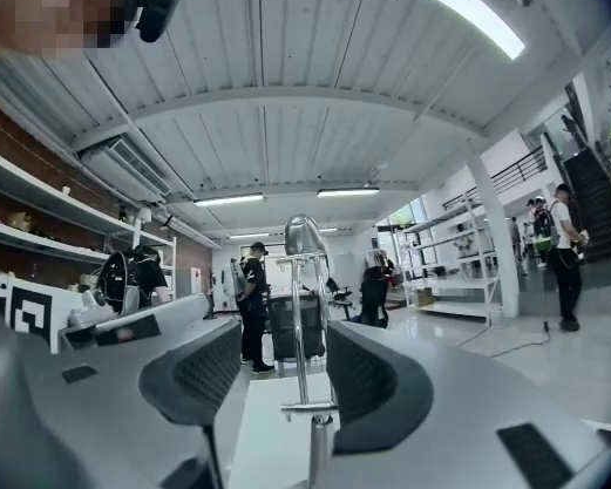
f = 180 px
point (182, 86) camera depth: 41in
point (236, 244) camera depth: 182in
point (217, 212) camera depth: 150in
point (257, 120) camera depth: 66in
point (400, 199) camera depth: 160in
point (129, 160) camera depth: 55in
